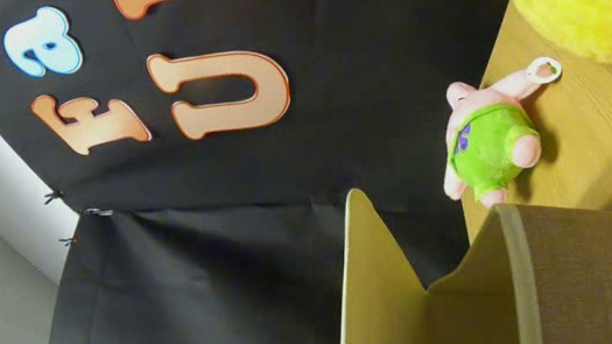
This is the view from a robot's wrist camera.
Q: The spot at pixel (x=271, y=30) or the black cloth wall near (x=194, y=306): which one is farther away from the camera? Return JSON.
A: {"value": "black cloth wall near (x=194, y=306)"}
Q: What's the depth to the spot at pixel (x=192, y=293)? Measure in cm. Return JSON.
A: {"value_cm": 95.5}
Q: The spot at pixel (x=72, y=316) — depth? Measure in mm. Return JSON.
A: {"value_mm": 933}
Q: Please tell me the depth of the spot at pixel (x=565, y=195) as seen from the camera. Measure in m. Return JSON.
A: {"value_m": 0.377}
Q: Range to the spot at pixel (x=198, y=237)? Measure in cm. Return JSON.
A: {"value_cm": 108.8}
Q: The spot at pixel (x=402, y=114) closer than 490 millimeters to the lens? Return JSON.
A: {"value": false}
